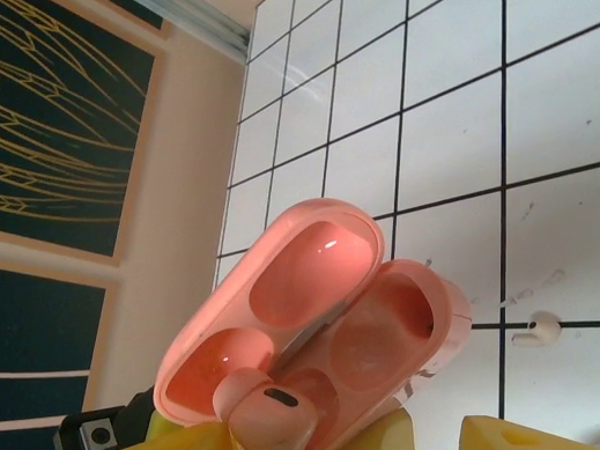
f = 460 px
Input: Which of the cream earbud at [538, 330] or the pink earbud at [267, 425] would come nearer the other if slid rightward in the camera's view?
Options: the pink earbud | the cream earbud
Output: the pink earbud
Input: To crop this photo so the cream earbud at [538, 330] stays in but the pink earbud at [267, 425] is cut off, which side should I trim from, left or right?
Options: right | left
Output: left
